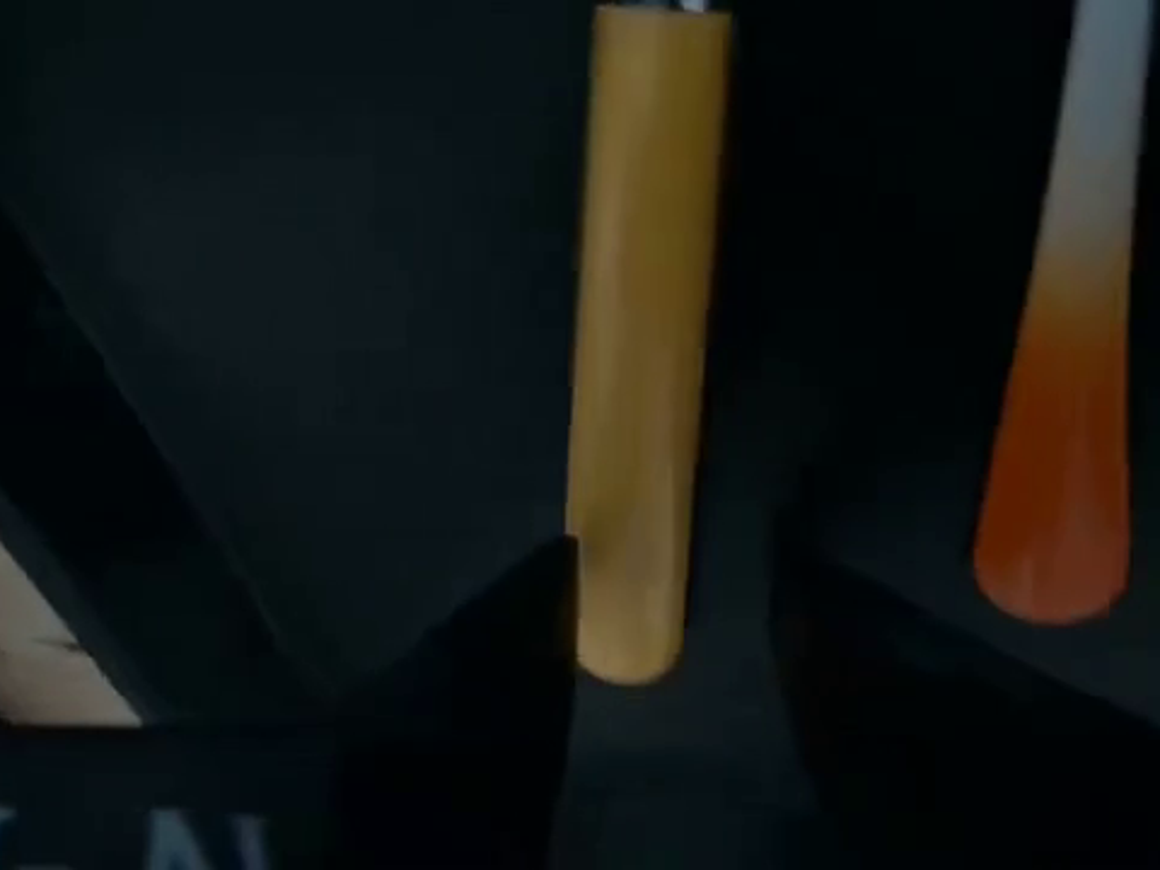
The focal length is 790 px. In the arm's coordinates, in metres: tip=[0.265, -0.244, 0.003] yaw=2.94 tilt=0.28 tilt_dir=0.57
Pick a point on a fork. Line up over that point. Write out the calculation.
Fork: at (1064, 414)
Where the gripper would land: (688, 562)
Offset right in the picture ~ 0.046 m
Offset up in the picture ~ 0.026 m
Picture right, in the arm's axes = (cos(yaw), sin(yaw)) = (cos(2.94), sin(2.94)) = (-0.980, 0.200)
Picture up, in the arm's axes = (-sin(yaw), cos(yaw)) = (-0.200, -0.980)
Move = offset right * picture right + offset up * picture up = 0.046 * (-0.980, 0.200) + 0.026 * (-0.200, -0.980) = (-0.050, -0.016) m
Goal = tip + move = (0.265, -0.244) + (-0.050, -0.016) = (0.215, -0.260) m
Length of the move = sqrt((-0.050)**2 + (-0.016)**2) = 0.052 m
Lined up already (within 0.02 m)? 0.052 >= 0.02, so no
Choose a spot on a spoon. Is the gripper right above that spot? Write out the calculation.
Spoon: at (646, 339)
Where the gripper would land: (688, 562)
Offset right in the picture ~ -0.007 m
Offset up in the picture ~ 0.033 m
Picture right, in the arm's axes = (cos(yaw), sin(yaw)) = (cos(2.94), sin(2.94)) = (-0.980, 0.200)
Picture up, in the arm's axes = (-sin(yaw), cos(yaw)) = (-0.200, -0.980)
Move = offset right * picture right + offset up * picture up = -0.007 * (-0.980, 0.200) + 0.033 * (-0.200, -0.980) = (0.000, -0.034) m
Goal = tip + move = (0.265, -0.244) + (0.000, -0.034) = (0.265, -0.278) m
Length of the move = sqrt(0.000**2 + (-0.034)**2) = 0.034 m
Lined up (within 0.02 m)? 0.034 >= 0.02, so no
